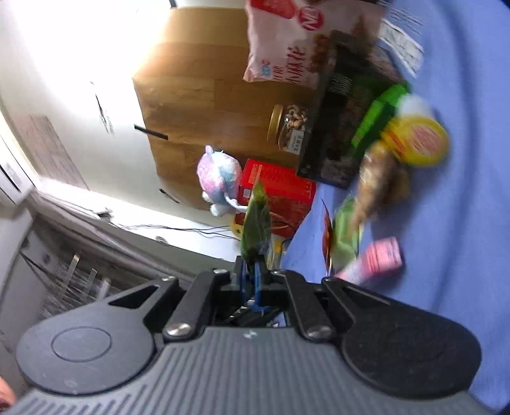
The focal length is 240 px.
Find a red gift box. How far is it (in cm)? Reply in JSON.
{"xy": [291, 193], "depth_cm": 58.9}
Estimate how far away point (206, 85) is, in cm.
50.6
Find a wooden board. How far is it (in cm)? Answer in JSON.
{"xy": [193, 94], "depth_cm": 53.2}
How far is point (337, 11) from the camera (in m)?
0.247
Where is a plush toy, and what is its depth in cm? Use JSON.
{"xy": [218, 172], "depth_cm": 60.8}
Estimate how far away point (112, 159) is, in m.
0.848
